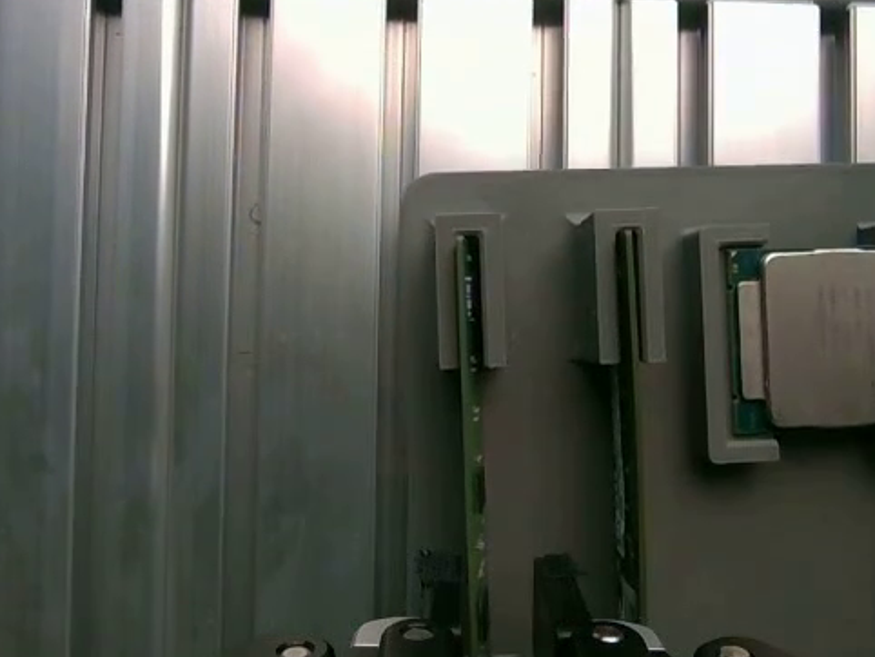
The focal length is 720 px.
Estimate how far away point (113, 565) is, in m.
0.189
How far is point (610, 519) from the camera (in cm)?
18.2
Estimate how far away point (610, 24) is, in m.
0.198
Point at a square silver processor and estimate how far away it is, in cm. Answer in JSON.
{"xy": [841, 358], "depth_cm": 17.1}
